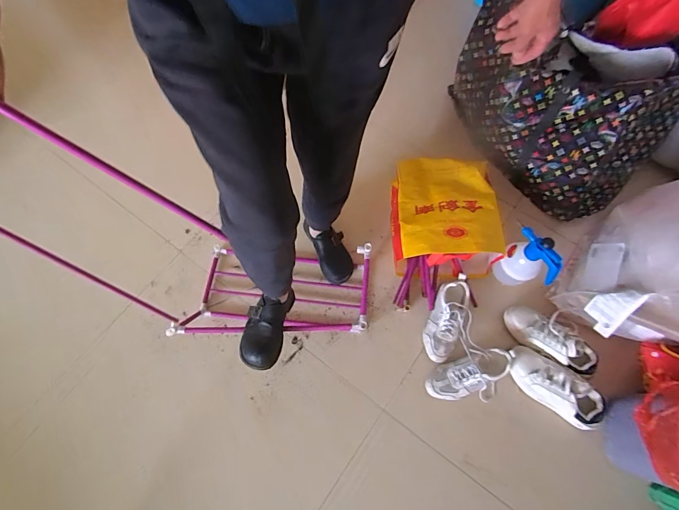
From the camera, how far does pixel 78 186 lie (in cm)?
139.9

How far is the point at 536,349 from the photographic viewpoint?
1106 mm

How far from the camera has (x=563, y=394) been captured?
3.373ft

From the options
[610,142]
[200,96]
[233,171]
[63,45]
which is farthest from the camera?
[63,45]

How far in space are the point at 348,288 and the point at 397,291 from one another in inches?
6.28

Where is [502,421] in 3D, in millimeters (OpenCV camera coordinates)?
(489, 500, 1103)

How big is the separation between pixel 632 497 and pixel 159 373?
1430mm

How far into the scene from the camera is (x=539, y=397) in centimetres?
109.1

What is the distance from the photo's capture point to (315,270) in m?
1.215

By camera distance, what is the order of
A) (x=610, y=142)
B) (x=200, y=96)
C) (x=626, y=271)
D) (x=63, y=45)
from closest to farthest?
(x=200, y=96), (x=626, y=271), (x=610, y=142), (x=63, y=45)

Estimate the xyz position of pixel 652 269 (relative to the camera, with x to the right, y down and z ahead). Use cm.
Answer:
(78.5, 3.6, 92.4)

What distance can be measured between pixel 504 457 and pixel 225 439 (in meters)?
0.809

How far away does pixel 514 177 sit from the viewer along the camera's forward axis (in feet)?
4.333

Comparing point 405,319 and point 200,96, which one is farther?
point 405,319

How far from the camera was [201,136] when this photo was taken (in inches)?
19.35

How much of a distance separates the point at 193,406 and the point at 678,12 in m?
1.804

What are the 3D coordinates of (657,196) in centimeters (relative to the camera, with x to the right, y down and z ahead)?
(86.8, -15.9, 100.6)

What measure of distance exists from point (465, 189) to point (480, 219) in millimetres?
124

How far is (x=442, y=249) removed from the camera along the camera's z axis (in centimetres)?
106.5

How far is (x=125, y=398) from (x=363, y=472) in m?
0.755

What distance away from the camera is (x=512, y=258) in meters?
1.114

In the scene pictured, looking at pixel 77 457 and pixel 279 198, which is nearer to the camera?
pixel 279 198
